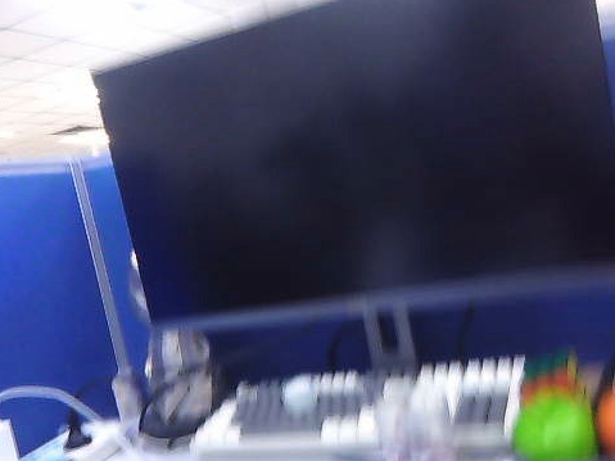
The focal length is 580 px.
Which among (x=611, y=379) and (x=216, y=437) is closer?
(x=611, y=379)

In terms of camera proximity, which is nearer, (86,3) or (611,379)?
(611,379)

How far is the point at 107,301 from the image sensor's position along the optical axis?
3.622 ft

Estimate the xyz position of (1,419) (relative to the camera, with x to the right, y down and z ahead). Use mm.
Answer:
(-447, 278, 892)

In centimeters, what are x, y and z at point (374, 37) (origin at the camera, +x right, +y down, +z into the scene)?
(7.5, -21.4, 65.1)

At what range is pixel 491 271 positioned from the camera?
0.65 metres

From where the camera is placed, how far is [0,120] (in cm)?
470.8

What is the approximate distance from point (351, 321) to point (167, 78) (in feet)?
1.41

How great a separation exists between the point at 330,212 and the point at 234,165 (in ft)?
0.46

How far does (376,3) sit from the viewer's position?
64.3cm

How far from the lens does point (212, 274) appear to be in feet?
2.62

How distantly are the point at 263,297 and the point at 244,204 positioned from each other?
12.4cm

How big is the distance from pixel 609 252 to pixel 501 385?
8.34 inches

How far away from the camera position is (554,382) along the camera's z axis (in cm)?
62.1

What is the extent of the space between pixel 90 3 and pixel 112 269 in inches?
109.34

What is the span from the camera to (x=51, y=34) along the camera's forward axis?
3731 millimetres

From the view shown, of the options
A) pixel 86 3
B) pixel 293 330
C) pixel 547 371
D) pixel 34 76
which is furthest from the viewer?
pixel 34 76

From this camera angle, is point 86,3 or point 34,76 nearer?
point 86,3

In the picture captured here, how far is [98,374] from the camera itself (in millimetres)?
1070

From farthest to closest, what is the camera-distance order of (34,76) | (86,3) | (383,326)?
(34,76), (86,3), (383,326)

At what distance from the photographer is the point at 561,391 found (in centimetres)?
60.3

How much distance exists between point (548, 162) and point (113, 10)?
3406mm

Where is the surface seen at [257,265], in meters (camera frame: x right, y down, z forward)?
(-0.065, 0.045, 0.768)
